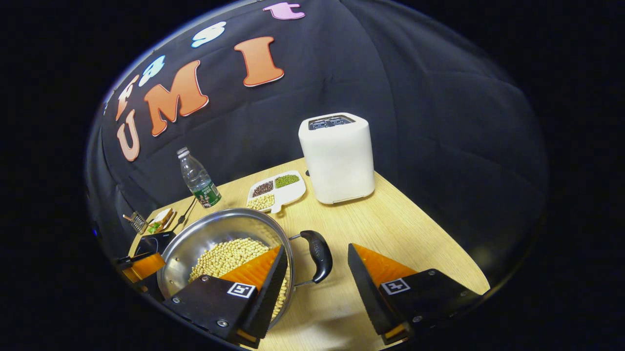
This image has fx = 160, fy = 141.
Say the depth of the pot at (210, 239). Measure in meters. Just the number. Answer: 0.230
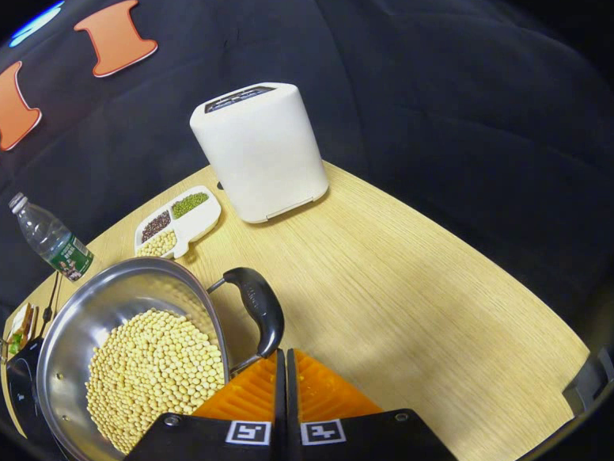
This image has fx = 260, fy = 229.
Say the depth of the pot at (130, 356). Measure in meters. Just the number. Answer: 0.177
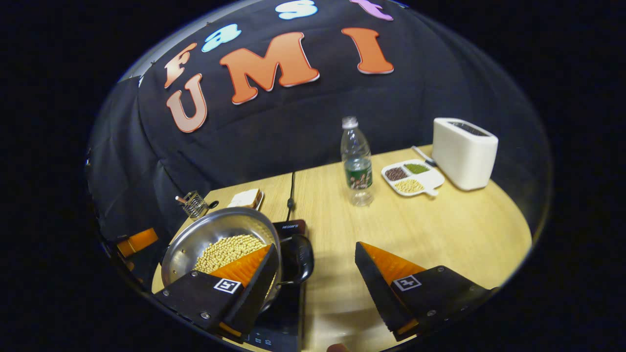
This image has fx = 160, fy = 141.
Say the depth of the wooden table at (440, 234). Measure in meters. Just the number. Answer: 0.199
